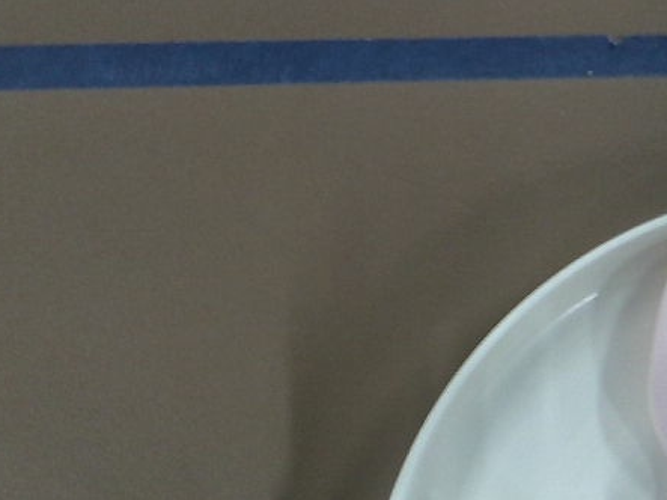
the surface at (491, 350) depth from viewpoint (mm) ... 148
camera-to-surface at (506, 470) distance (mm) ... 154
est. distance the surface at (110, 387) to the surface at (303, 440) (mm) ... 44
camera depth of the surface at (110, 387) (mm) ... 158
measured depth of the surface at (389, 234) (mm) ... 156
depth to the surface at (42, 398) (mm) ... 158
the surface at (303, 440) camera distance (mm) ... 159
